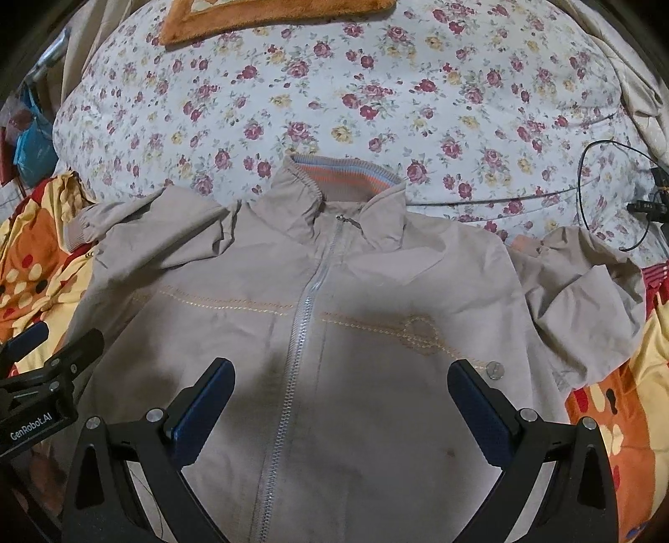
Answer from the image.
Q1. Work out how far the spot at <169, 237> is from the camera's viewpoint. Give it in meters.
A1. approx. 0.219 meters

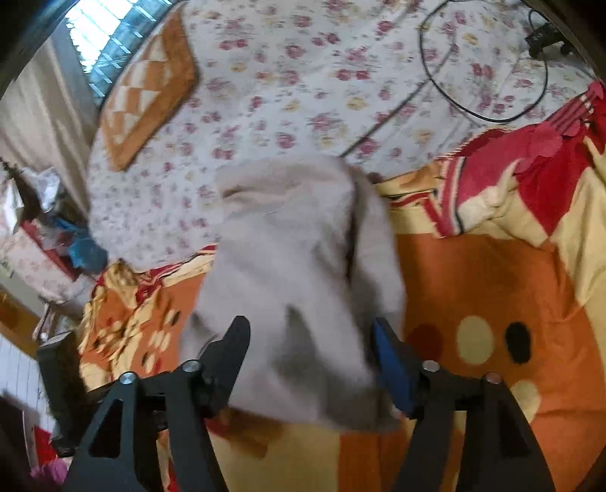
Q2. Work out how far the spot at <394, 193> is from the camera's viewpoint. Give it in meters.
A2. approx. 0.274 meters

